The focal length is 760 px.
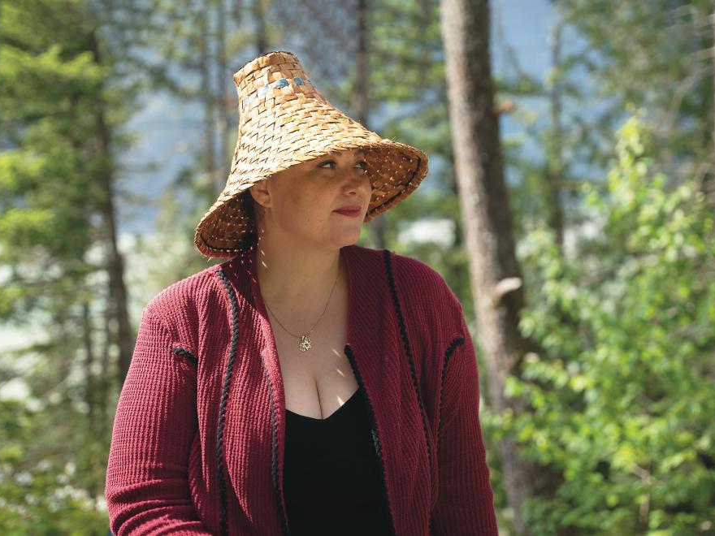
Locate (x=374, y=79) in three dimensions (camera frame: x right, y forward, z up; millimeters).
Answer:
(294, 13422, 3338)

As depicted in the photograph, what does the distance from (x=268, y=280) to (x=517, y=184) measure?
42.0 ft

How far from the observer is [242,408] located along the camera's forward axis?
5.58 ft

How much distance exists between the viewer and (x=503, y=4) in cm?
1200

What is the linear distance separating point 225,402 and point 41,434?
10740 mm

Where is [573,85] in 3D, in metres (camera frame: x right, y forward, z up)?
(4.04, 14.23, 3.42)

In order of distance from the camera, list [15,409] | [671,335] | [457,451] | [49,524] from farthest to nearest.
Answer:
[15,409] > [671,335] > [49,524] > [457,451]

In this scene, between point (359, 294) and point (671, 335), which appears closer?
point (359, 294)

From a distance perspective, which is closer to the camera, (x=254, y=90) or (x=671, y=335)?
(x=254, y=90)

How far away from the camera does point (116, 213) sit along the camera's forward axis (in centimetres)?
1291

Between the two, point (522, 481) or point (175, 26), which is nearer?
point (522, 481)

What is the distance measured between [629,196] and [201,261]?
8.64m

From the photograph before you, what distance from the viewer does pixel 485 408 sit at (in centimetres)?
605

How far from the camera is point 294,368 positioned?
1.80 m

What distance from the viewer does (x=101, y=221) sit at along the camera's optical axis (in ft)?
43.5

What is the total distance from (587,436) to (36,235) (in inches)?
263

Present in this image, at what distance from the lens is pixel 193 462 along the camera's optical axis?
171 centimetres

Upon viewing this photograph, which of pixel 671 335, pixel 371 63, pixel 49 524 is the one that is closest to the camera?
pixel 49 524

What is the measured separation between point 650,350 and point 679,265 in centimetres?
54

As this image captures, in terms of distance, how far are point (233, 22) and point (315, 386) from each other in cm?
1212

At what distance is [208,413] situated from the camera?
1.70m

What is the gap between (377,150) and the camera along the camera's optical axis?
1.95m

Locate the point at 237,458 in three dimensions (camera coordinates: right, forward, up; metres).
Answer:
(-0.26, 1.67, -0.42)
